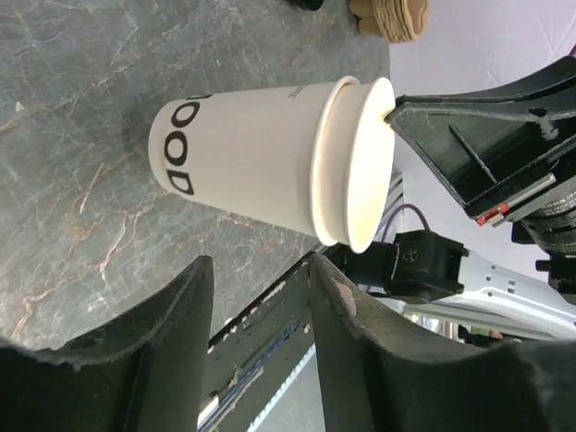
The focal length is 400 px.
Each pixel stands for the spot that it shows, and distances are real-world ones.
Q1. How far is it from the point at (203, 140) over to the point at (509, 56)? Roughly is fine. Say it as you would aloud.
A1. sixty-three centimetres

Q2. Please determine how far apart the point at (271, 257) and the point at (380, 72) are. Roughly is fine. Say it as you would aloud.
A2. forty-one centimetres

Q3. distance between the point at (510, 44) and the point at (312, 63)? Roughly is fine. Say it as you would aloud.
A3. thirty-eight centimetres

Q4. Ranking the point at (210, 26) and the point at (203, 140) by distance from the camera, which comes out farther?
A4. the point at (210, 26)

